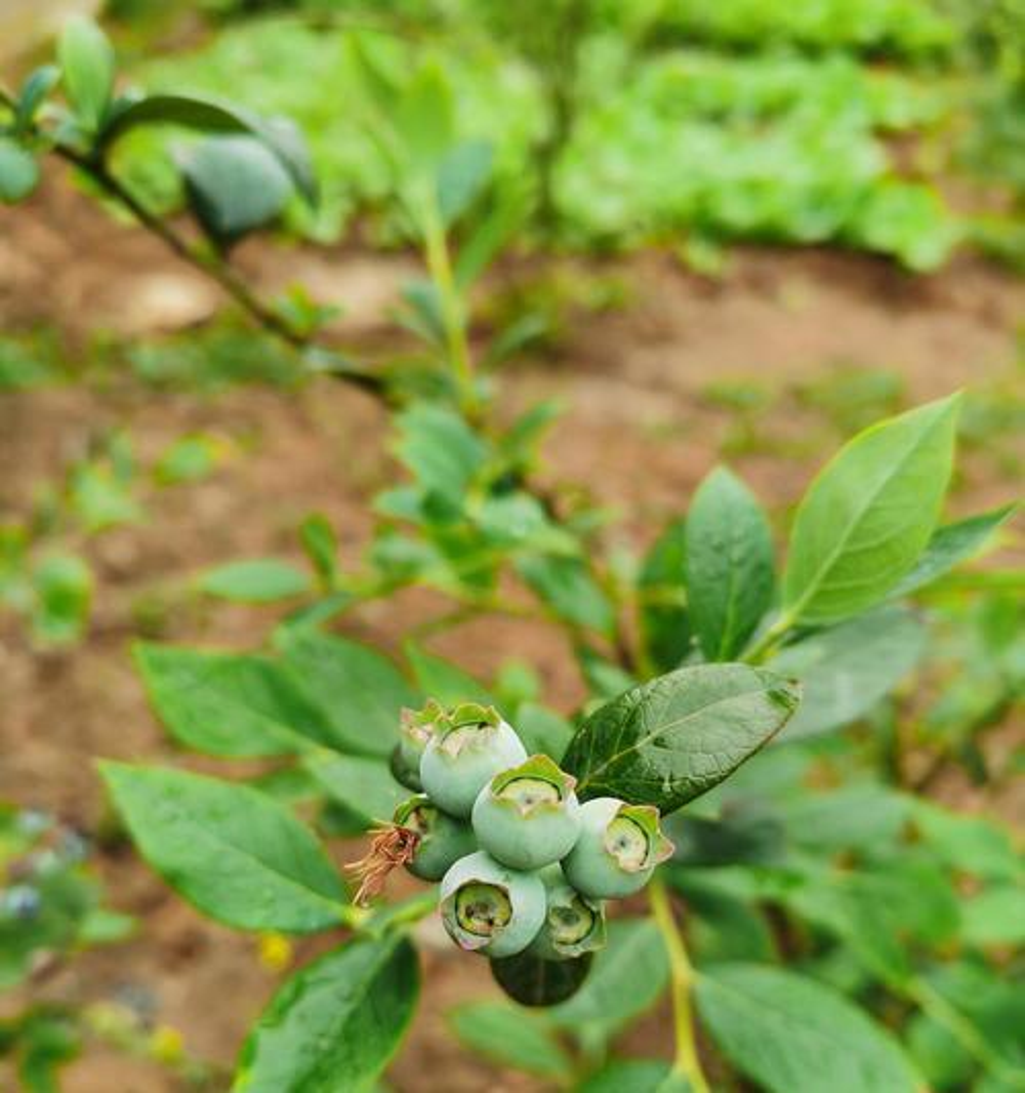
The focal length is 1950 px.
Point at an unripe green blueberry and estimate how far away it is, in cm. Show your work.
Position in the image: (527, 815)
Opposite edges: (499, 860), (558, 770)
Apparent span = √((558 − 499)² + (860 − 770)²) = 108 px
Actual span ≈ 1.2 cm
Distance = focal length × actual span / apparent span = 1950 × 1.2 / 108 = 21.7 cm
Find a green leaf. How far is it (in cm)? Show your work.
Position in the image: (228, 849)
Opposite edges: (101, 772), (341, 917)
Apparent span = √((341 − 101)² + (917 − 772)²) = 280 px
Actual span ≈ 4.1 cm
Distance = focal length × actual span / apparent span = 1950 × 4.1 / 280 = 28.6 cm
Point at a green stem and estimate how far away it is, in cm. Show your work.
Position in the image: (214, 271)
Opposite edges: (58, 144), (382, 398)
Apparent span = √((382 − 58)² + (398 − 144)²) = 412 px
Actual span ≈ 7.5 cm
Distance = focal length × actual span / apparent span = 1950 × 7.5 / 412 = 35.5 cm
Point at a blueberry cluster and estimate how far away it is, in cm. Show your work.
Position in the image: (515, 837)
Opposite edges: (402, 737), (603, 915)
Apparent span = √((603 − 402)² + (915 − 737)²) = 268 px
Actual span ≈ 3.2 cm
Distance = focal length × actual span / apparent span = 1950 × 3.2 / 268 = 23.3 cm
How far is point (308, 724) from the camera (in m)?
0.335
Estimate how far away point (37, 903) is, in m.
0.455
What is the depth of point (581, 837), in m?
0.232
